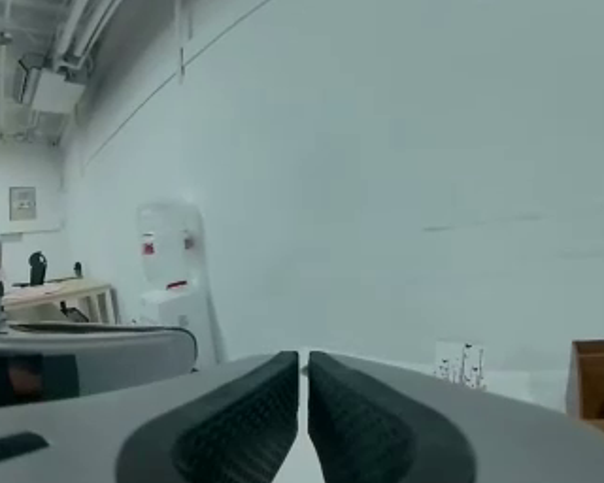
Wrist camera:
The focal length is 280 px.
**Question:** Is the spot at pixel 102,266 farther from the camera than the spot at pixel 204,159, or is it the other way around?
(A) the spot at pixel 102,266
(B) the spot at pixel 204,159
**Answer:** A

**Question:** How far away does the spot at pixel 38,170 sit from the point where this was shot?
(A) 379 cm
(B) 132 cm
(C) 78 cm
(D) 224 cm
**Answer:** A

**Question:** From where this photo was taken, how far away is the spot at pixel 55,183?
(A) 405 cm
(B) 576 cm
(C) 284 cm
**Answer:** A

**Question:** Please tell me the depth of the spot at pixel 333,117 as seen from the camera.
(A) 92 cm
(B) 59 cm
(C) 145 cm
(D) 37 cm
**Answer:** A

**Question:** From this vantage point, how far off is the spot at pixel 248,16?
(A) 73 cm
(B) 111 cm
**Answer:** B

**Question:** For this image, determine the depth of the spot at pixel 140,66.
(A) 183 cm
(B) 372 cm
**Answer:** A

